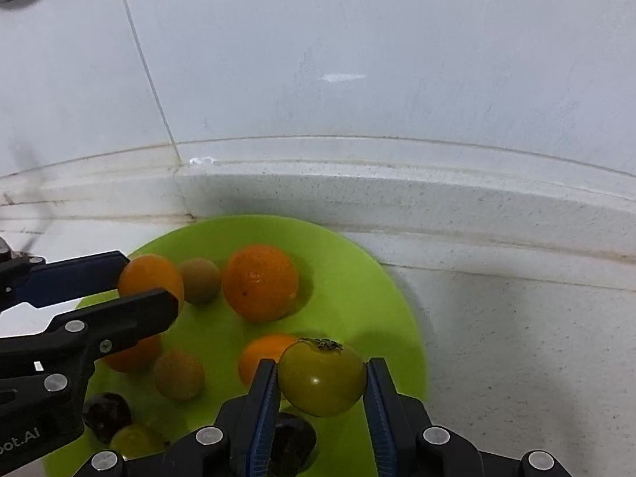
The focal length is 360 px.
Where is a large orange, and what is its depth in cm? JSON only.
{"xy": [260, 283], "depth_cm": 17.4}
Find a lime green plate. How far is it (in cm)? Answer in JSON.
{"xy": [391, 314], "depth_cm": 17.3}
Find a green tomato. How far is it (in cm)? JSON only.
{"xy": [322, 378], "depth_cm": 10.6}
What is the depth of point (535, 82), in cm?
14.7
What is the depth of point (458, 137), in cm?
18.7
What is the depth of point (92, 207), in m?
0.295
